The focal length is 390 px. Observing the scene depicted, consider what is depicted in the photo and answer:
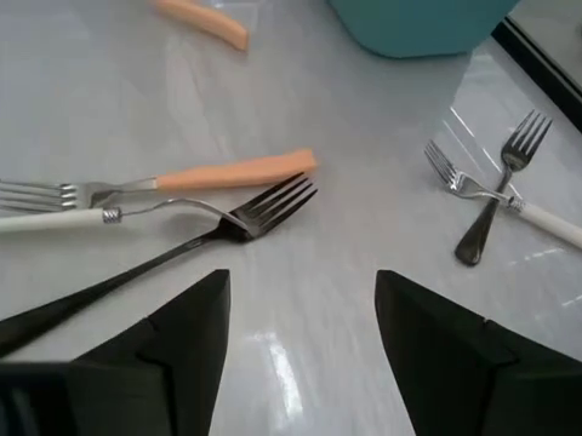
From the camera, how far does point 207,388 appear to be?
0.084 meters

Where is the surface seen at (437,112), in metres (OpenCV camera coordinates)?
(0.131, -0.095, 0.362)

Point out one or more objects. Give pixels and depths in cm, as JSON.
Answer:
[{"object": "black fork", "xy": [132, 274], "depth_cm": 21.9}, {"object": "orange-handled fork", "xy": [227, 172], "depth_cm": 25.7}, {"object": "white-handled fork", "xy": [20, 223], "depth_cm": 21.2}]

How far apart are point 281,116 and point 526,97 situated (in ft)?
0.850

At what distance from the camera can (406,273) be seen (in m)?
0.263

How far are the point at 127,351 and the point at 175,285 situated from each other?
17.0 cm

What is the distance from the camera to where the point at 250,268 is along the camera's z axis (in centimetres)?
24.1

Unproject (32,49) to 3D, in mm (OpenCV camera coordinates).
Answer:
(-209, -137, 304)

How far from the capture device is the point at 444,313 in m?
0.080

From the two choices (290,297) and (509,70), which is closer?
(290,297)

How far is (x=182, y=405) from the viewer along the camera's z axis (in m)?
0.067

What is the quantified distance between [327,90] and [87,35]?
0.211m

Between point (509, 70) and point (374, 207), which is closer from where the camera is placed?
point (374, 207)

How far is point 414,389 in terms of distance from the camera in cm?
8.7

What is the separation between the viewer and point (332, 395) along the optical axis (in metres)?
0.211

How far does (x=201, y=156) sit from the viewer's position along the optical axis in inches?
10.98

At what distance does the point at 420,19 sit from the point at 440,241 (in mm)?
211
